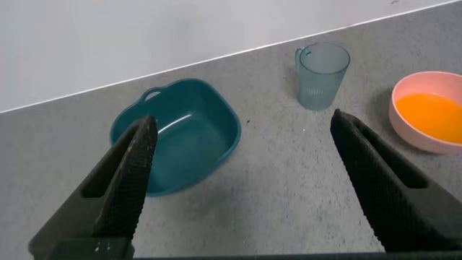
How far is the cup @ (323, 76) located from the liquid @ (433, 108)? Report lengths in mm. About 206 millimetres apart.
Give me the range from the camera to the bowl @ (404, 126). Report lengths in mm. Roughly 357 millimetres from the viewpoint.
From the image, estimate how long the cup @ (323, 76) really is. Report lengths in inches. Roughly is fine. Roughly 5 inches.
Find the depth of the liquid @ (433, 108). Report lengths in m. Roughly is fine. About 0.40 metres from the camera.
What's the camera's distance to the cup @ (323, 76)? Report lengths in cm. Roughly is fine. The camera is 39 centimetres from the cup @ (323, 76).
